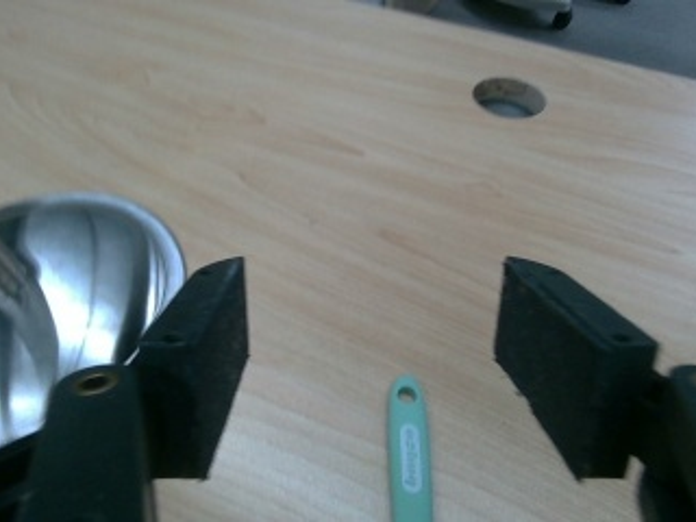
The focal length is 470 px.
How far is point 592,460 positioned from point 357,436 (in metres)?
0.121

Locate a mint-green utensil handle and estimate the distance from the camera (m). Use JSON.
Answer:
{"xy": [407, 446], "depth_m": 0.176}

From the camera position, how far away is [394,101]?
32.5cm

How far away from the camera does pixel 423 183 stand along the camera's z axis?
0.273m

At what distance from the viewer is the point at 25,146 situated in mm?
289

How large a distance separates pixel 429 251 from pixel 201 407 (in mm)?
184

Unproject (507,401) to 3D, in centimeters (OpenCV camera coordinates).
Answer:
(6.5, 5.7, 19.4)

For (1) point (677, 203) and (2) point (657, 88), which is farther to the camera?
(2) point (657, 88)

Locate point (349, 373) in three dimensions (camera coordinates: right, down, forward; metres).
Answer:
(0.000, 0.047, 0.200)

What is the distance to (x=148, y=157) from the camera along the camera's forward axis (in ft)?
0.932

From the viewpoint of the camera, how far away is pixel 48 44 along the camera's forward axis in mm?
368

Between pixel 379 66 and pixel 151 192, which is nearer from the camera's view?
pixel 151 192

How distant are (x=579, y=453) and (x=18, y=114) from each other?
1.225 feet

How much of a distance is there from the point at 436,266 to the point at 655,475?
0.172 metres

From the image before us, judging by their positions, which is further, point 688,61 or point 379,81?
point 688,61

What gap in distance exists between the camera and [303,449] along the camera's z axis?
180mm

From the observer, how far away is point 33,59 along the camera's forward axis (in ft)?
1.160

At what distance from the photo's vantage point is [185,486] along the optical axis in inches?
6.74
